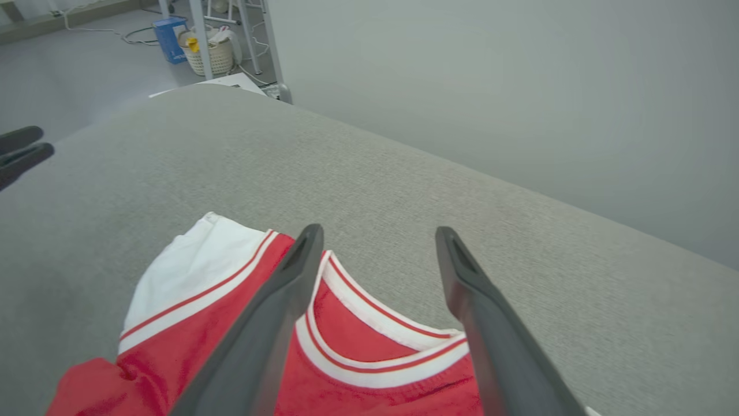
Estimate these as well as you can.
Input: What is the true 3D distance from the point at 88,263 to the garment at 358,329? Roughly is fine.
Output: 0.28 m
Input: Let me know the depth of the point at 88,263. Roughly is fine.
Output: 0.28 m
Input: Now determine: the garment at 358,329 or the point at 566,88, which is farther from the camera?
Output: the point at 566,88
Input: Quick sanity check: the point at 324,335 more than 0.096 m out from the camera?
Output: yes
Input: am i right that the point at 413,82 is further from camera than the point at 135,340
Output: yes
Input: I'm wondering how far the point at 135,282 is from the point at 324,335. Roughly is fine.
Output: 0.19 m
Input: I'm trying to tell which is farther from the camera, the point at 347,97 or the point at 135,282.
Output: the point at 347,97
